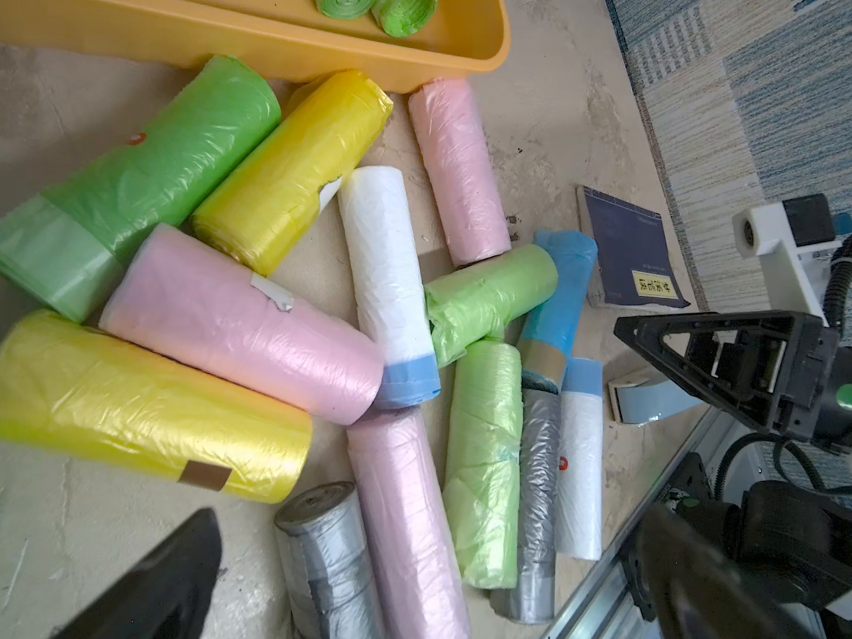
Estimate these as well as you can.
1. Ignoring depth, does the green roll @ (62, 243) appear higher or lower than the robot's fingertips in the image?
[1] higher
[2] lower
[1] higher
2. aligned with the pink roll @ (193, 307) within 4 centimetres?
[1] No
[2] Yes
[1] No
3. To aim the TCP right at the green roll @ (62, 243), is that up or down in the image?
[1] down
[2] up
[2] up
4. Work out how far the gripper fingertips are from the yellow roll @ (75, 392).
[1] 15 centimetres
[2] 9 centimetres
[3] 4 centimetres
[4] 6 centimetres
[1] 15 centimetres
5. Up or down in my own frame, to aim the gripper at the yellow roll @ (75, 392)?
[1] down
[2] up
[1] down
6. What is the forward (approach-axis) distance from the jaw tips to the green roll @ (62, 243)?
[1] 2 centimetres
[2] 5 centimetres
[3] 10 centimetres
[3] 10 centimetres
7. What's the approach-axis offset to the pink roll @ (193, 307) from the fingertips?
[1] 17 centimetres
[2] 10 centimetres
[2] 10 centimetres
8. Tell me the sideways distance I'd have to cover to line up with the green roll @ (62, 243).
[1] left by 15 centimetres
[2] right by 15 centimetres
[1] left by 15 centimetres
